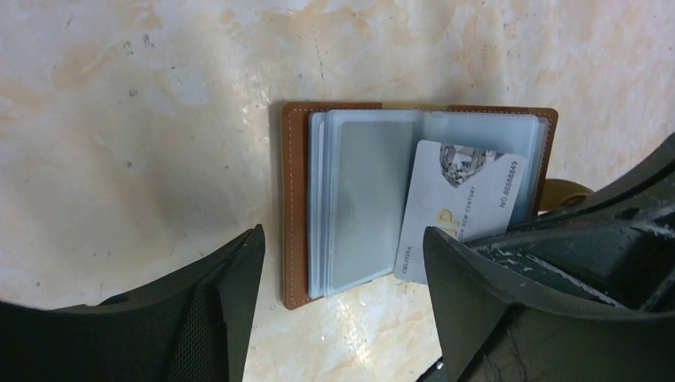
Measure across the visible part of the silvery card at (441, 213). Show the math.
Actual span ~ 5.4 cm
Opposite edges: (406, 207), (507, 226)
Span in pixels = sqrt((507 - 406)**2 + (226 - 207)**2) = 103 px
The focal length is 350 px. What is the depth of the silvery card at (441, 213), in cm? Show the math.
Depth = focal length * actual span / span in pixels = 350 * 5.4 / 103 = 18.3 cm
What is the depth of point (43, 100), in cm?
11.0
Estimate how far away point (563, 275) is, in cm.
16.8
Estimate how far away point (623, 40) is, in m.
0.319
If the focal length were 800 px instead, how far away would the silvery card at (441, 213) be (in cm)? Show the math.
Depth = focal length * actual span / span in pixels = 800 * 5.4 / 103 = 41.9 cm
